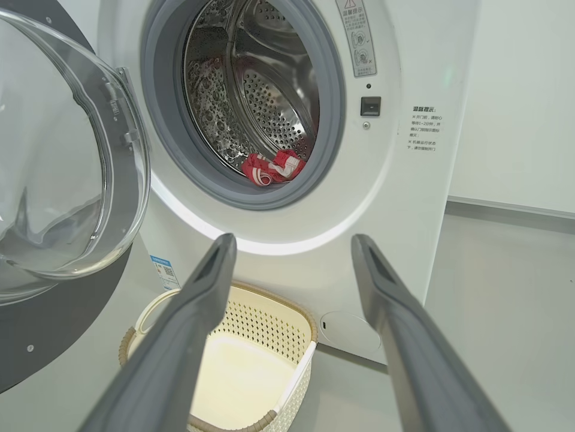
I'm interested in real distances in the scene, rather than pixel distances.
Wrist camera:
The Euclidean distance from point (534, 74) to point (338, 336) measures 78.6 centimetres.
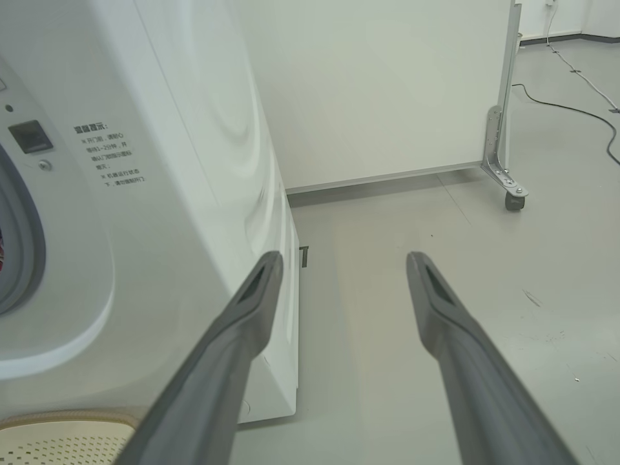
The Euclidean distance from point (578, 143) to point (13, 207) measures 143.6 centimetres.
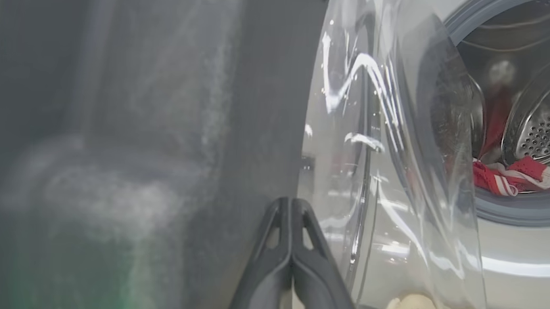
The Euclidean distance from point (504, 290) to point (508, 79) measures 42.5 centimetres.
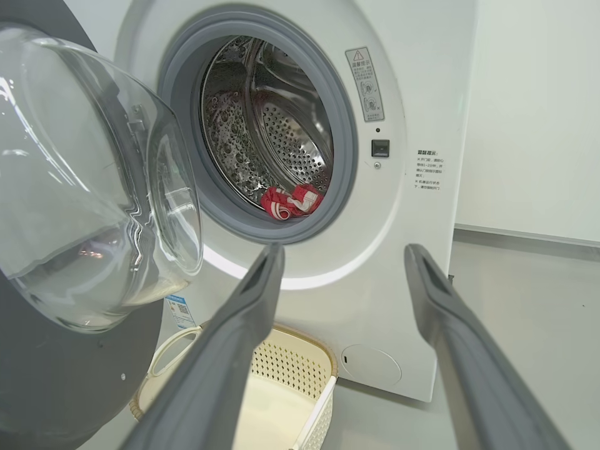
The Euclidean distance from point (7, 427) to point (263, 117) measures 75.9 centimetres.
